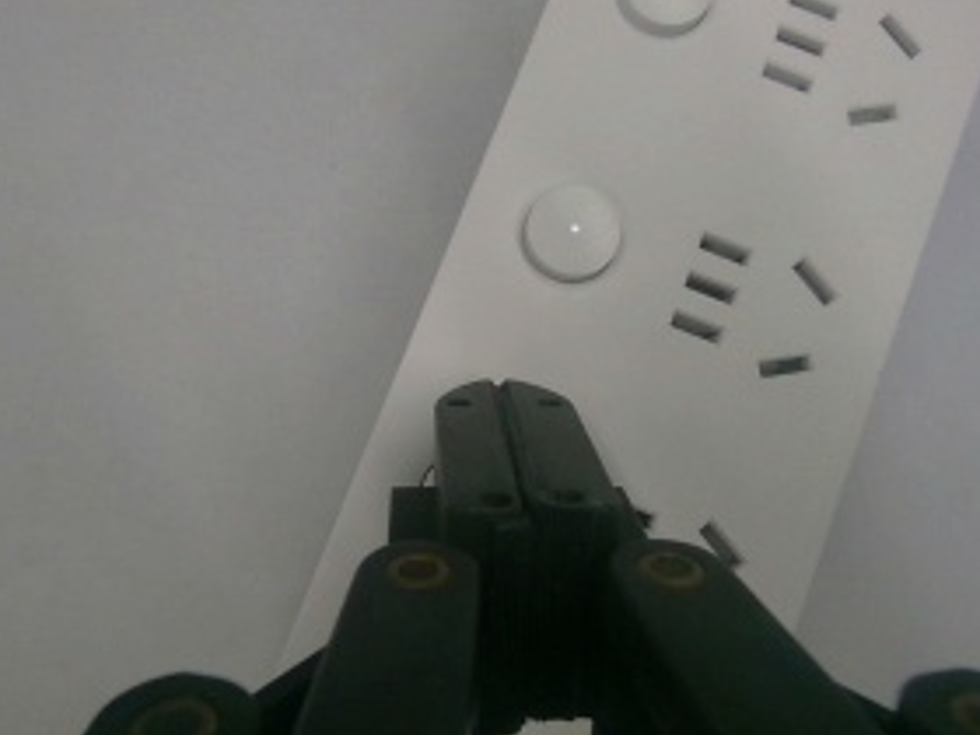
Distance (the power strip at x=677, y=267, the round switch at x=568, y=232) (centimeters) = 1.7
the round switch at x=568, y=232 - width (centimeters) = 1.4
